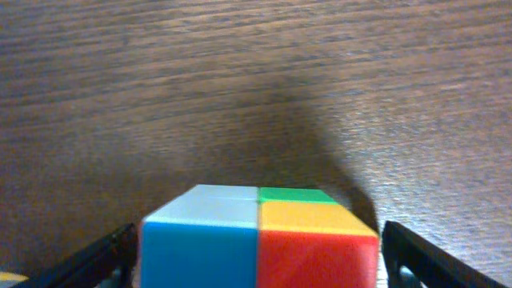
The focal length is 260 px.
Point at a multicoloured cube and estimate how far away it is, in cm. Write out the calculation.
Location: (234, 236)
Endpoints: (142, 236), (377, 236)
Span in pixels = 377 − 142 = 235 px
Real span ≈ 4.8 cm
Distance = focal length × real span ÷ span in pixels = 260 × 4.8 ÷ 235 = 5.3 cm
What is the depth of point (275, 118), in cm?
10.2
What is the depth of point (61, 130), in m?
0.10
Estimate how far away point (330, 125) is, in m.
0.10
